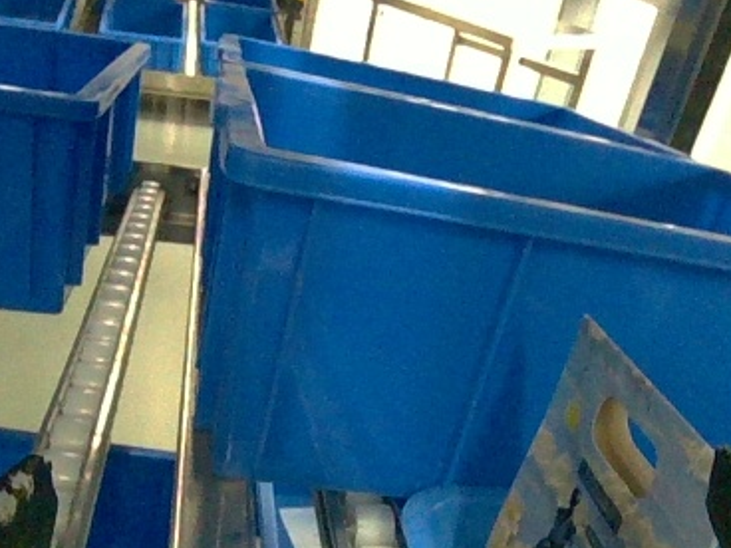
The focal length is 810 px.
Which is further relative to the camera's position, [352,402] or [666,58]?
[666,58]

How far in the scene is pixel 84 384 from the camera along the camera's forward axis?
52.7 centimetres

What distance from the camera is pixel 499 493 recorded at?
0.421 m

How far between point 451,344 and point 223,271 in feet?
0.374

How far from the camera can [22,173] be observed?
555 mm

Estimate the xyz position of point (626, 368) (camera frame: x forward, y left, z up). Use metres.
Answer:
(0.287, -0.092, -0.034)

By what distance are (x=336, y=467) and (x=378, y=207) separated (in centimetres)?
14.2

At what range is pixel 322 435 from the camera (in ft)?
1.303

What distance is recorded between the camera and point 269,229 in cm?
35.0

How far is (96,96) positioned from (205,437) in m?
0.268

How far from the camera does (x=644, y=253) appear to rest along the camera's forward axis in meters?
0.377

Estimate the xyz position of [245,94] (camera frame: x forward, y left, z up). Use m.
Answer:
(0.486, 0.073, 0.109)

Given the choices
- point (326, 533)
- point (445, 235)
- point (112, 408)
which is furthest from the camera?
point (112, 408)

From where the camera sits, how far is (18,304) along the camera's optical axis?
0.597 m

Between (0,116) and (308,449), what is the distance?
1.067 ft

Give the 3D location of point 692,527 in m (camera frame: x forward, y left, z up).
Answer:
(0.234, -0.094, -0.074)

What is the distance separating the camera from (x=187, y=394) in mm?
486

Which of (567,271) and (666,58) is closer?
(567,271)

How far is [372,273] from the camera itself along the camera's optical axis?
36.4cm

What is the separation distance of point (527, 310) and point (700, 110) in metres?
0.600

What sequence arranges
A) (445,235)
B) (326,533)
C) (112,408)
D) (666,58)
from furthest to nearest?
(666,58), (112,408), (326,533), (445,235)

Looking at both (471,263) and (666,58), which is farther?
(666,58)

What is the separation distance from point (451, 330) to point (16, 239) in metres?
0.357
